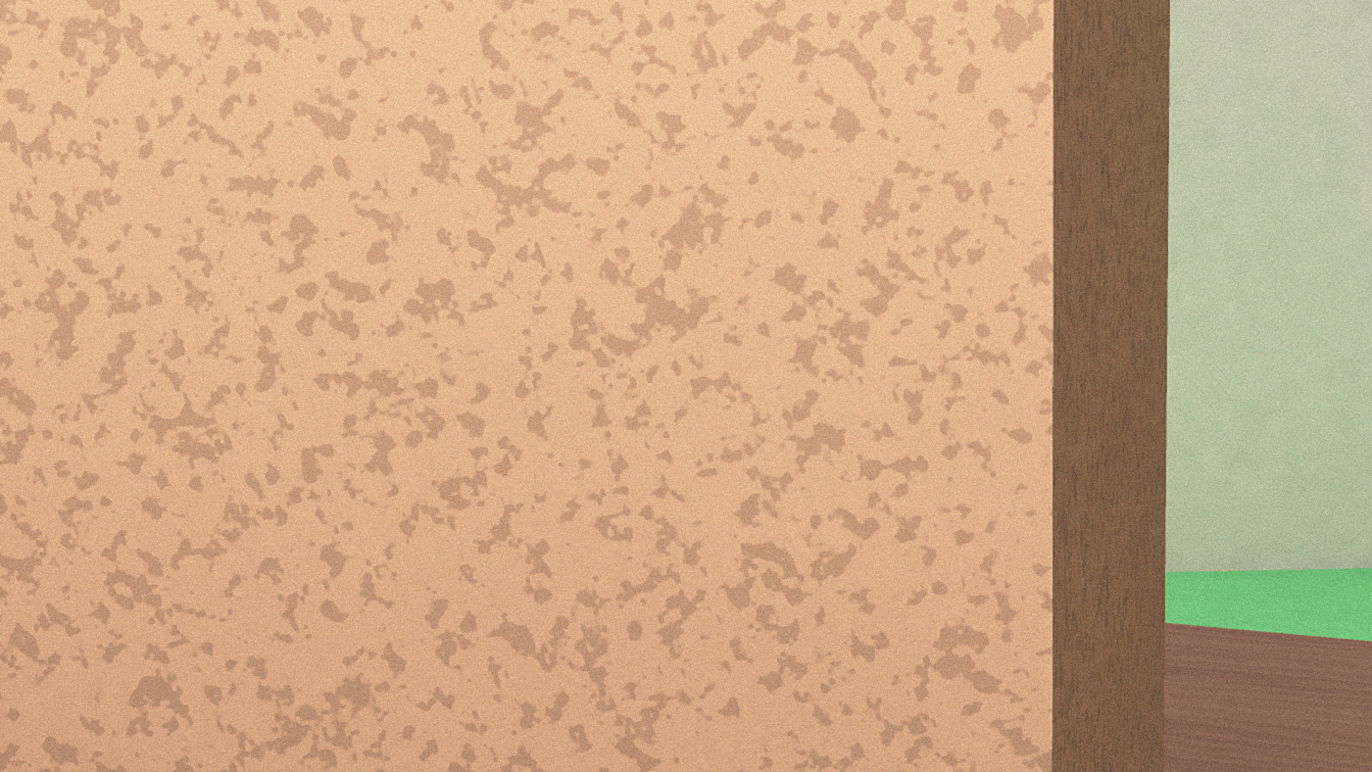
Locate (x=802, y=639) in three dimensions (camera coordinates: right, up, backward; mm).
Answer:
(15, -33, -406)

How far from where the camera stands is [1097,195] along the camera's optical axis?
46.6cm

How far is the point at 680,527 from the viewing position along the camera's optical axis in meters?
0.406

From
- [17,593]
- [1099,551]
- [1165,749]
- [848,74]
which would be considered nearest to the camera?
[848,74]

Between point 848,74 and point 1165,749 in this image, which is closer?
point 848,74

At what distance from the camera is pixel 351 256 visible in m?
0.408

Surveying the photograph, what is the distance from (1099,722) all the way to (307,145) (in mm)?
164

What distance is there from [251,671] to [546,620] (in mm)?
42

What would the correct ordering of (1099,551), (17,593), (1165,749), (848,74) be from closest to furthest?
(848,74)
(17,593)
(1099,551)
(1165,749)

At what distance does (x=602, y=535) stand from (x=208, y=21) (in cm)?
8.3

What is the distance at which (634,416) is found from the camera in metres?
0.405

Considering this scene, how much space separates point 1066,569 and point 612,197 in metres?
0.080

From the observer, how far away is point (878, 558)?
402 mm

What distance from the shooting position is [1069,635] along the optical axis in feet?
1.404

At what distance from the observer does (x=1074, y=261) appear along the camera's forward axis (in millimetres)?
425

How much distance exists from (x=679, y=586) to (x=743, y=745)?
0.023m

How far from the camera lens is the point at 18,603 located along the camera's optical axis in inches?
16.81

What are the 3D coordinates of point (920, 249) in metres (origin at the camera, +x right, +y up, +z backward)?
(0.029, 0.017, -0.393)

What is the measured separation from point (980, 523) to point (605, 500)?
49 millimetres

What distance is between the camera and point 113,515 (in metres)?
0.422

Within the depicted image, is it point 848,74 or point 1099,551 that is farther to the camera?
point 1099,551

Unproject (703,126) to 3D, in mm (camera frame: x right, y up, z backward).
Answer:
(2, 32, -396)
